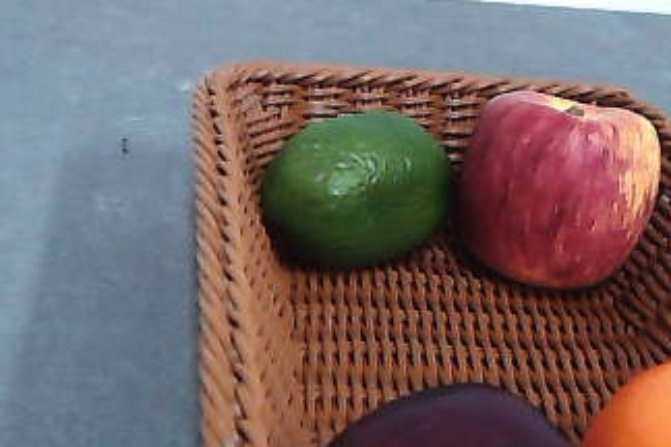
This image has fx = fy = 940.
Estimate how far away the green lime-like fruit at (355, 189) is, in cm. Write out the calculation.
True size ~ 5.7 cm
Edge pixels: (344, 114), (367, 265)
Size in pixels = sqrt((367 - 344)**2 + (265 - 114)**2) = 153 px
Distance from the camera = focal length * true size / size in pixels = 940 * 5.7 / 153 = 35.0 cm
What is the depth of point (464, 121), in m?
0.41
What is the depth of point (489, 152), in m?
0.34
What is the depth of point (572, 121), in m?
0.33
